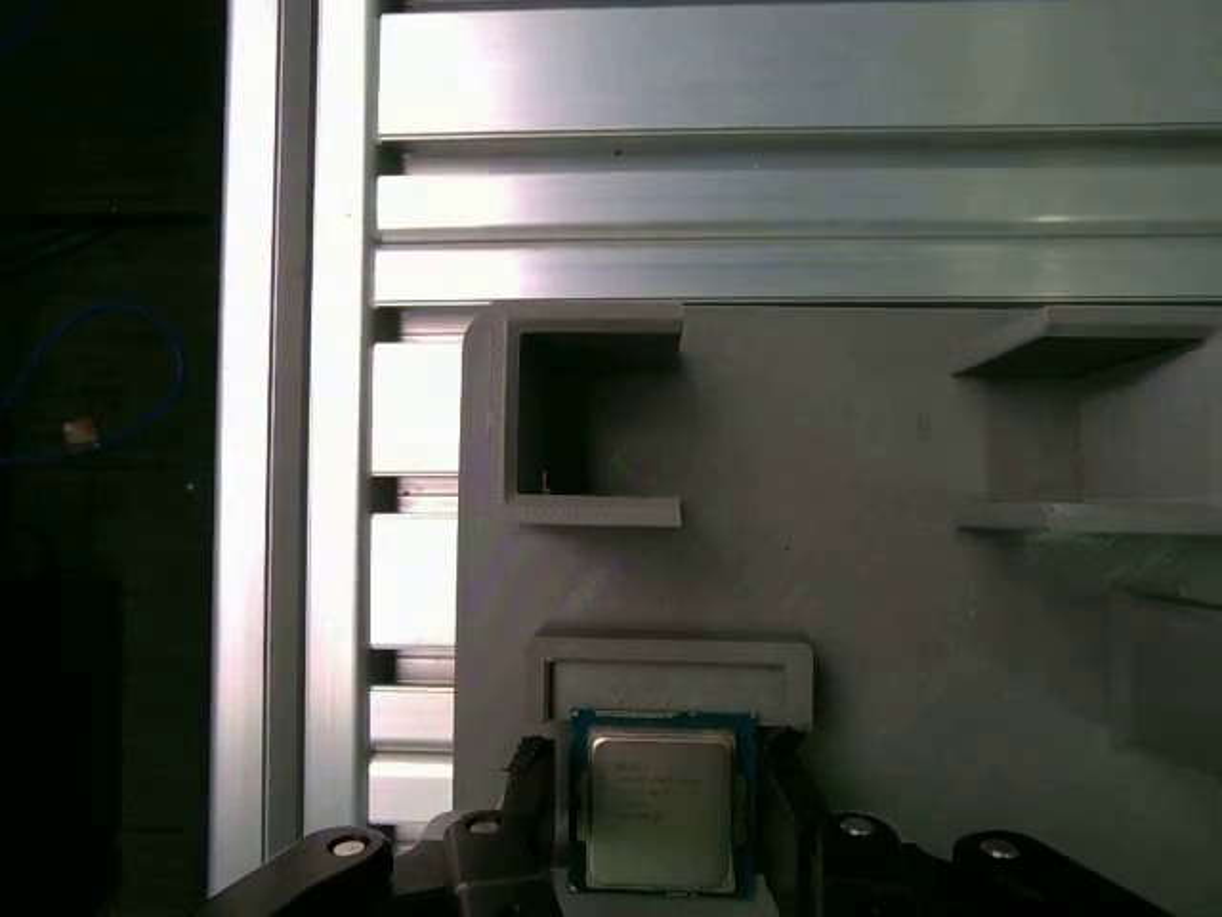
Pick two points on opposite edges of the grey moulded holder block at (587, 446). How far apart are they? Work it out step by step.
True size: about 3.9 cm
Edges: (587, 302), (587, 526)
Size in the image = 526 - 302 = 224 px
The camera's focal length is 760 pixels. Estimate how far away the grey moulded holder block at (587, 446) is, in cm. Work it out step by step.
Distance = focal length * true size / size in the image = 760 * 3.9 / 224 = 13.2 cm
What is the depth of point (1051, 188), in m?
0.173
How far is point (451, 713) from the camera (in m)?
0.175
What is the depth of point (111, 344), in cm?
108.0
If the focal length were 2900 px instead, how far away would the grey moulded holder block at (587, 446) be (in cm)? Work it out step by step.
Distance = focal length * true size / size in the image = 2900 * 3.9 / 224 = 50.5 cm
